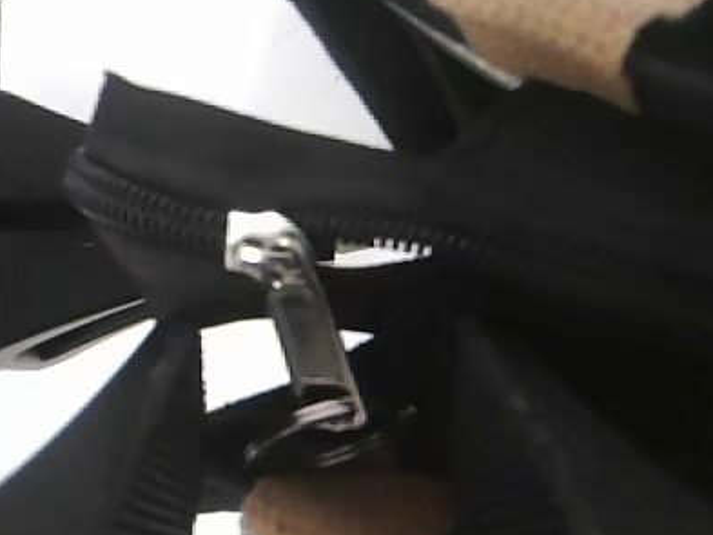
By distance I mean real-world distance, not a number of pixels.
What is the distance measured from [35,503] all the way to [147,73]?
1.061 feet

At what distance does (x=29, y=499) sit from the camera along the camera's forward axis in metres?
0.078

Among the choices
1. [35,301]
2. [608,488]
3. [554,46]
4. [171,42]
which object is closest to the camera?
[608,488]

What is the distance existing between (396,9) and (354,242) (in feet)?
0.137

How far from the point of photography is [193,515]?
0.378 feet

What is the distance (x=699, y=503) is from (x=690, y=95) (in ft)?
0.154

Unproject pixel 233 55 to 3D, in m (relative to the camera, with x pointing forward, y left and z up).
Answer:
(0.356, 0.050, 0.086)

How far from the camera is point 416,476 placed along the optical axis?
0.422 ft

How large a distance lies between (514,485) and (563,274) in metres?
0.029

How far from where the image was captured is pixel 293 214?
0.111 metres

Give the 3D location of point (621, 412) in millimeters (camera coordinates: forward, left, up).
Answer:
(118, -34, -19)

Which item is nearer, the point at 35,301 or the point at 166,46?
the point at 35,301

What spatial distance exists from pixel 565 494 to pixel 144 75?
0.334 meters

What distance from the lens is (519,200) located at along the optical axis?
0.111 metres

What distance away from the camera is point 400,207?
0.112 meters

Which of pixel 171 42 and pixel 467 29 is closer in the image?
pixel 467 29

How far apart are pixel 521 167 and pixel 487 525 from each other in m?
0.043

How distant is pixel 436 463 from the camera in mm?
129

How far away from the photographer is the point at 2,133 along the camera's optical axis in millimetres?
189

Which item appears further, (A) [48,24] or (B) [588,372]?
(A) [48,24]

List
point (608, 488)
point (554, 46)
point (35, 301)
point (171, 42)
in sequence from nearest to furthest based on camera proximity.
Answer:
point (608, 488), point (554, 46), point (35, 301), point (171, 42)

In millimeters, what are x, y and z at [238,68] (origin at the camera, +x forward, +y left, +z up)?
(354, 48, 81)

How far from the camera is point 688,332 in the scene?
0.105m
